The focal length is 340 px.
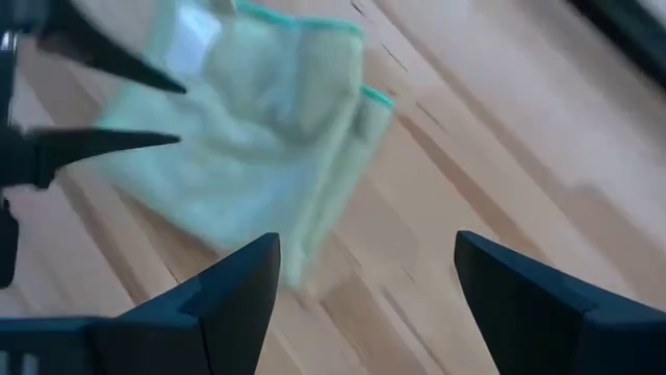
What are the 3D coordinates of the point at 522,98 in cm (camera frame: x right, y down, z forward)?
(13.2, -6.4, 23.8)

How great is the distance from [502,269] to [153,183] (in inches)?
11.16

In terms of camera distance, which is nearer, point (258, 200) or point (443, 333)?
point (443, 333)

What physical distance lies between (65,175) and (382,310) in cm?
30.4

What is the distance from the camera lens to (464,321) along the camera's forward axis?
0.785ft

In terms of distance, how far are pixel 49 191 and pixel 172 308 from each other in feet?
1.11

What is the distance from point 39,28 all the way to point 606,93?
32.1 cm

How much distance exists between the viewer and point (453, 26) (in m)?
0.25

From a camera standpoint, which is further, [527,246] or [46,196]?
[46,196]

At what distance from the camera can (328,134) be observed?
25.4 centimetres

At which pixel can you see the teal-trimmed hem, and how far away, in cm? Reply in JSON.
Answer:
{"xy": [302, 21], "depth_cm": 26.4}

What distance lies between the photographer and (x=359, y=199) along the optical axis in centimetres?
25.6

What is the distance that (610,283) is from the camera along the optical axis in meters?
0.22

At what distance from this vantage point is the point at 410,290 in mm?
247

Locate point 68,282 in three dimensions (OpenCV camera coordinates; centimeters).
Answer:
(-24.0, 8.4, 29.8)

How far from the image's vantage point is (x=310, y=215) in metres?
0.26

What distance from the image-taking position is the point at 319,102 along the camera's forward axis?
0.26m
